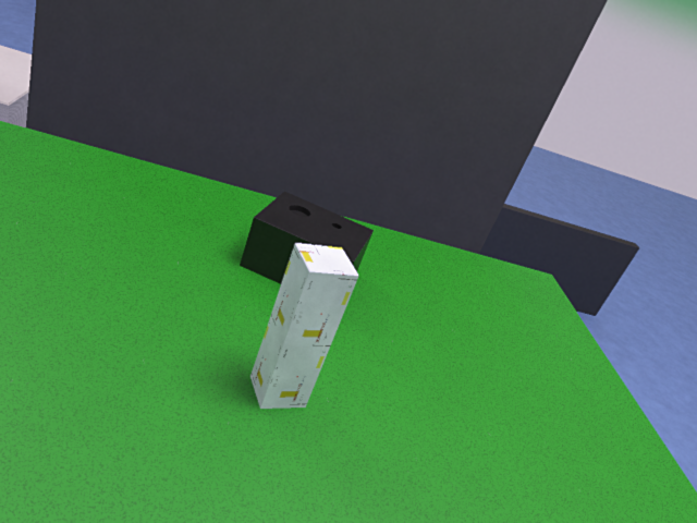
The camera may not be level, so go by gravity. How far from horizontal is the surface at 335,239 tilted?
0°
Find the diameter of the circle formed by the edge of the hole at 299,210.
3 centimetres
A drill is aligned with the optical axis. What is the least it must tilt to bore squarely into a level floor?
62°
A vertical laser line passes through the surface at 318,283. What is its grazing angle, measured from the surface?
0°
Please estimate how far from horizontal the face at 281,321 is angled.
90°
